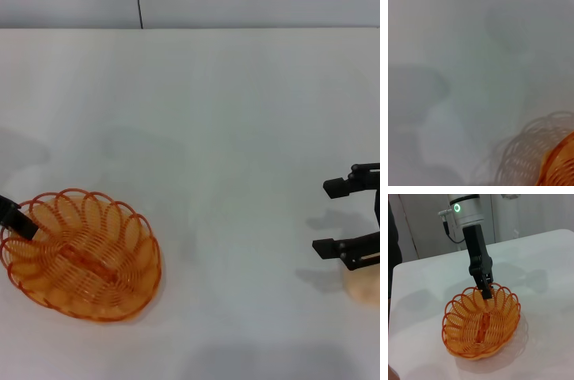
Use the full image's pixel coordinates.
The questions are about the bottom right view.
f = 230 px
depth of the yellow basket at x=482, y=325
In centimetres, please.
Looks like 45.6 centimetres.
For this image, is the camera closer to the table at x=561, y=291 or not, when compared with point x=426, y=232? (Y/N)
Y
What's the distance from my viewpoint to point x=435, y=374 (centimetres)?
Depth: 39.0 centimetres.
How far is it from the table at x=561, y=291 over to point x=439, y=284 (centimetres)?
Best guess: 30.7 centimetres.
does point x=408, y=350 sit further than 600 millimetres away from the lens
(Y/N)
N
